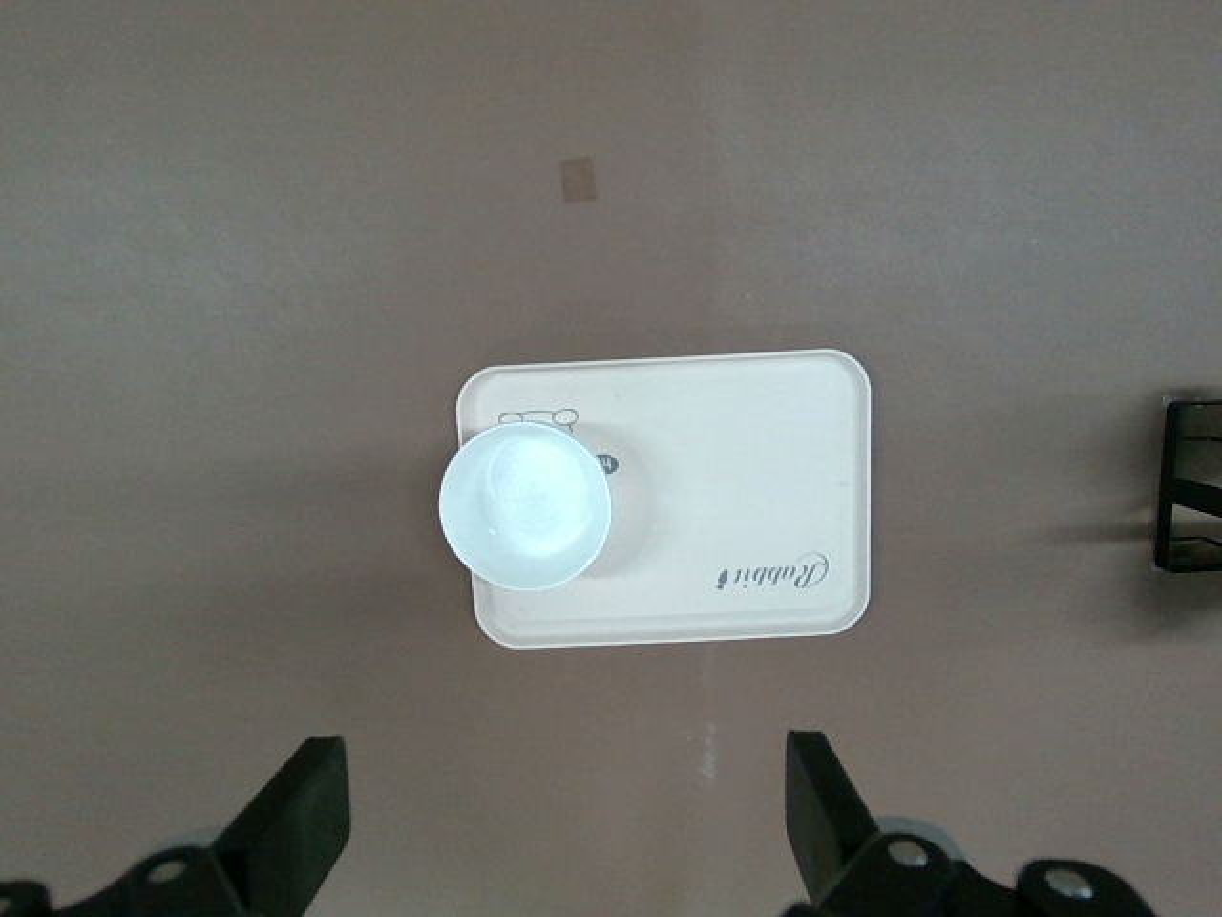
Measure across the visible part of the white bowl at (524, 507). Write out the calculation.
Physical size ~ 11.8 cm
Opposite edges: (440, 506), (610, 506)
Size in pixels = 610 - 440 = 170 px
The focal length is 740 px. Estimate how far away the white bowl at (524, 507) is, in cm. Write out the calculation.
Distance = focal length * physical size / size in pixels = 740 * 11.8 / 170 = 51.4 cm
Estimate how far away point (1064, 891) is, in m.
0.093
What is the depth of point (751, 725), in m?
0.598
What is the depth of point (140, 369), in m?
0.556
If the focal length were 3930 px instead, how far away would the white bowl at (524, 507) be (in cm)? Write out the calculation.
Distance = focal length * physical size / size in pixels = 3930 * 11.8 / 170 = 272.8 cm
